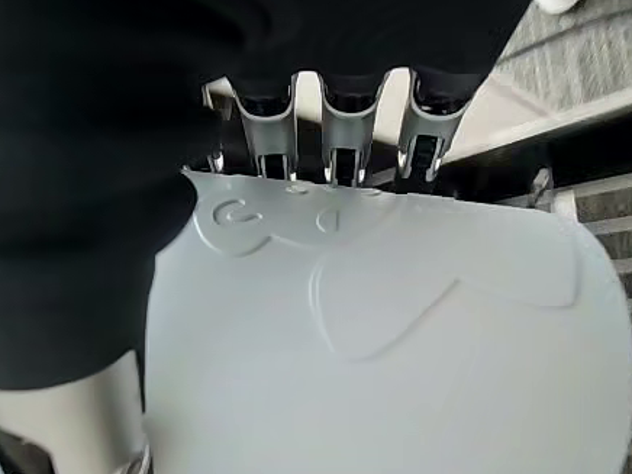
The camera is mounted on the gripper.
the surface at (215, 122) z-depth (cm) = 7
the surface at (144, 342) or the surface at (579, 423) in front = surface at (144, 342)
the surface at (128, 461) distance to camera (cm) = 8
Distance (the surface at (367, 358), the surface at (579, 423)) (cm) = 5
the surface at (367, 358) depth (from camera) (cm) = 11
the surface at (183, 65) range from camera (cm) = 5
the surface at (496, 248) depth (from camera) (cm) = 12
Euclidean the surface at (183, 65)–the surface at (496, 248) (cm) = 9
